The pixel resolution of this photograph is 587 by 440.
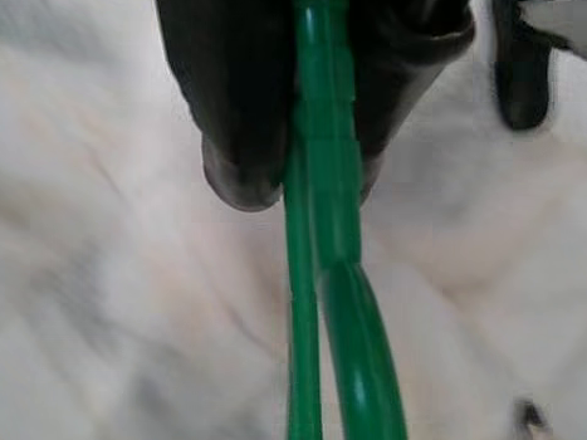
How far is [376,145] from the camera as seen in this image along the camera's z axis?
0.08 m

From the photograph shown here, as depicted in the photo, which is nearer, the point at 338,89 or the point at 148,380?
the point at 338,89

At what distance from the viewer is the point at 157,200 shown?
60.5cm

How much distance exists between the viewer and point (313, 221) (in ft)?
0.21

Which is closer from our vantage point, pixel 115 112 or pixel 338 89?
pixel 338 89

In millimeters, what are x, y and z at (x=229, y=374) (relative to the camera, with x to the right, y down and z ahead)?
(-80, 193, 625)

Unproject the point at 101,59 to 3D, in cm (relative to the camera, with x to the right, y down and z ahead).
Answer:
(-23.1, -19.3, 58.7)

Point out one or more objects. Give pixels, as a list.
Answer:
- green hanger [328, 316]

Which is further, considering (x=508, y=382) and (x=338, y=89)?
(x=508, y=382)

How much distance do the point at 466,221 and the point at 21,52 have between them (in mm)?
584

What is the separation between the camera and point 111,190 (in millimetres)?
599

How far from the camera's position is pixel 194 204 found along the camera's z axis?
0.61 meters

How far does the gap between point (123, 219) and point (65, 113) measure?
145 mm

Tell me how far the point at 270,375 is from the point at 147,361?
0.15 m

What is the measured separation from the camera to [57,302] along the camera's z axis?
1.974 ft

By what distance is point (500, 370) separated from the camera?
661mm

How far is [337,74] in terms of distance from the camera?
2.39 inches

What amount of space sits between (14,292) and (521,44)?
0.68 metres
